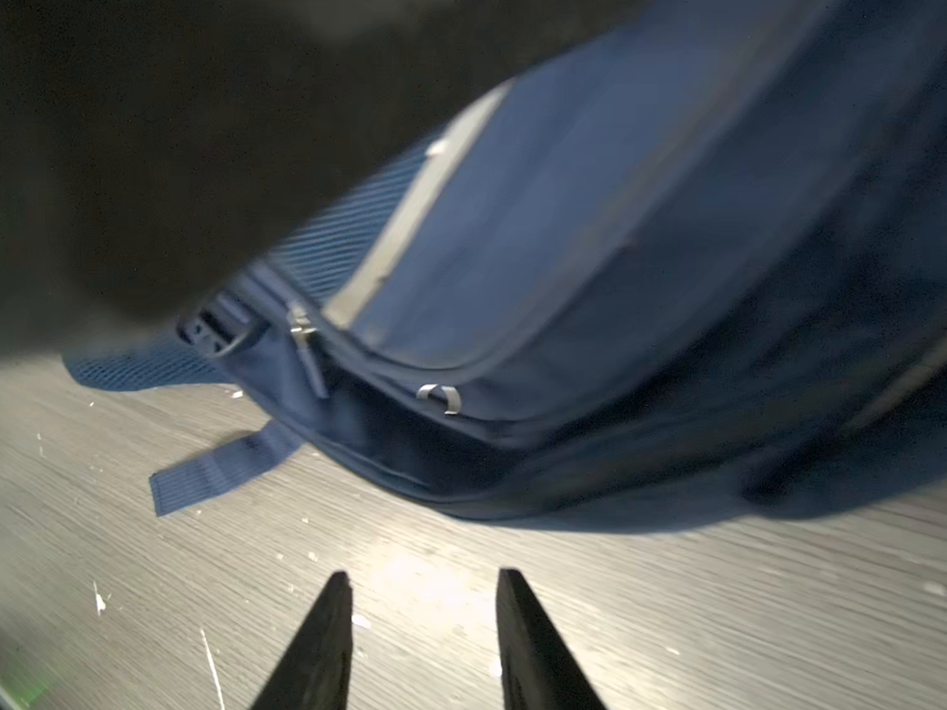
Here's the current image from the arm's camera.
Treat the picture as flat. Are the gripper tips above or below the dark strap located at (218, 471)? below
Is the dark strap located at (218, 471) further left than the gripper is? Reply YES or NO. YES
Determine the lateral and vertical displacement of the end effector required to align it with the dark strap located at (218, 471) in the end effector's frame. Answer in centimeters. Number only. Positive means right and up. (-13, -9)
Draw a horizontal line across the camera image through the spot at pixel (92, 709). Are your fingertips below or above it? above
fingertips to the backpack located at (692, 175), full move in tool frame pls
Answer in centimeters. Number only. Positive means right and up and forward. (6, 8, 5)
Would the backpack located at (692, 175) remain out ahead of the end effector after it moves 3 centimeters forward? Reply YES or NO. YES
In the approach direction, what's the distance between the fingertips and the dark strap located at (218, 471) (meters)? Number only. 0.13
